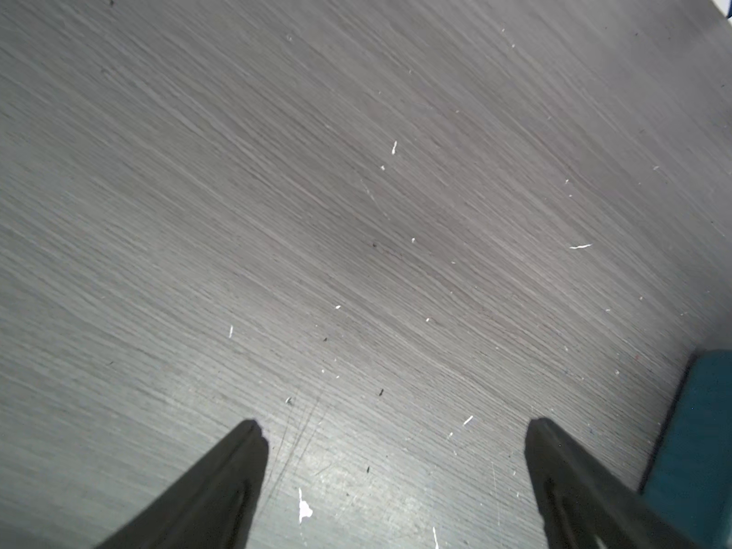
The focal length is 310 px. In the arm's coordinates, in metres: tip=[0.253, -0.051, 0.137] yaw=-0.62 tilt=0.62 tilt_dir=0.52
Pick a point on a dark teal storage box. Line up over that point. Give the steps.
Dark teal storage box: pixel (713, 435)
Spot straight below the gripper: (337, 358)
Error right in the image ~ 0.300 m
Error up in the image ~ -0.066 m
Image right, in the arm's axes = (cos(yaw), sin(yaw)) = (cos(-0.62), sin(-0.62)) = (0.814, -0.581)
Image up, in the arm's axes = (-sin(yaw), cos(yaw)) = (0.581, 0.814)
Move = error right * image right + error up * image up = 0.300 * (0.814, -0.581) + (-0.066) * (0.581, 0.814) = (0.206, -0.228) m
Target = tip + move = (0.253, -0.051) + (0.206, -0.228) = (0.459, -0.279) m
Length of the move = sqrt(0.206**2 + (-0.228)**2) = 0.307 m
Lined up before moving (within 0.02 m)? 0.307 >= 0.02, so no
